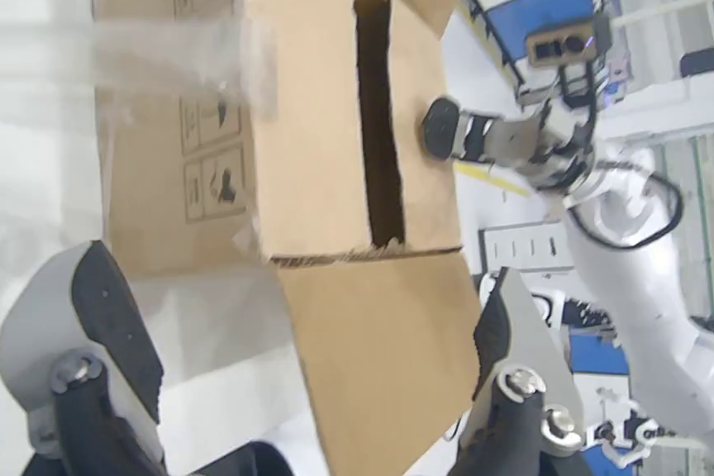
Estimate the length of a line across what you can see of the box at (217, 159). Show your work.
Physical span: about 27.7 cm
Opposite edges: (102, 159), (428, 159)
Span in the image = 428 - 102 = 326 px
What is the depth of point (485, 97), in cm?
383.2
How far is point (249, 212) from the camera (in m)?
0.186
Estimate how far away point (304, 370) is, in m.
0.174
